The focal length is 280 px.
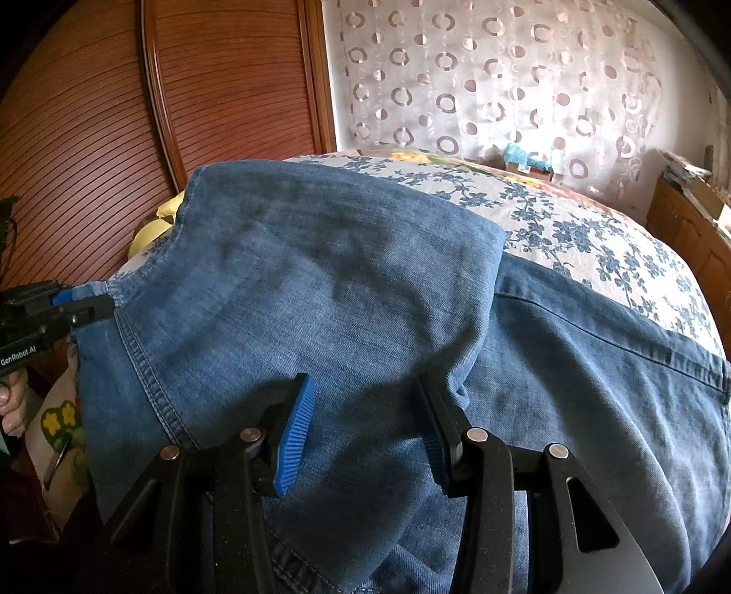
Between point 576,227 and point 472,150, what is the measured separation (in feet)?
6.168

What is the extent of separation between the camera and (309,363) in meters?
0.143

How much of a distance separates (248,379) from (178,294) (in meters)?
0.105

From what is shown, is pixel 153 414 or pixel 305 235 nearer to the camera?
pixel 153 414

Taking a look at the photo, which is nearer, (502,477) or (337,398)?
(502,477)

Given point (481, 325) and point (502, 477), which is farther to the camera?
point (481, 325)

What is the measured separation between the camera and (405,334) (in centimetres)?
14.7

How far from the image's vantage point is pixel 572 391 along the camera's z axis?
0.124 m

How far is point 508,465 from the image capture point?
2.52 inches

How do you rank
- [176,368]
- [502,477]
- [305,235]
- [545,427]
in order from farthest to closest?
[305,235] → [176,368] → [545,427] → [502,477]

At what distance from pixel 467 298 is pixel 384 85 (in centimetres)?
220.3

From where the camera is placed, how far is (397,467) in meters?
0.107

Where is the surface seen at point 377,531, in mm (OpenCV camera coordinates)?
(9, 81, 91)

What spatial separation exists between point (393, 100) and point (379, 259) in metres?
2.146

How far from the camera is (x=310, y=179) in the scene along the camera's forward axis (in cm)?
20.5

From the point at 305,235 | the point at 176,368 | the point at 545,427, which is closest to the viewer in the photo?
the point at 545,427

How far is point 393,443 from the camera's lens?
0.375ft

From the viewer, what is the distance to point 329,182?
201mm

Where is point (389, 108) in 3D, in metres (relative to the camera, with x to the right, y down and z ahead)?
(0.268, -1.561, 1.679)

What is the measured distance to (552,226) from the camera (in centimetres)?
24.1

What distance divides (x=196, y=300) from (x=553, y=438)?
23.5 centimetres

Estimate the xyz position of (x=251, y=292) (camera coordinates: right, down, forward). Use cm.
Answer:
(-6.6, -1.9, 17.8)

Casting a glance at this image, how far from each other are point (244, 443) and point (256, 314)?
10.3cm
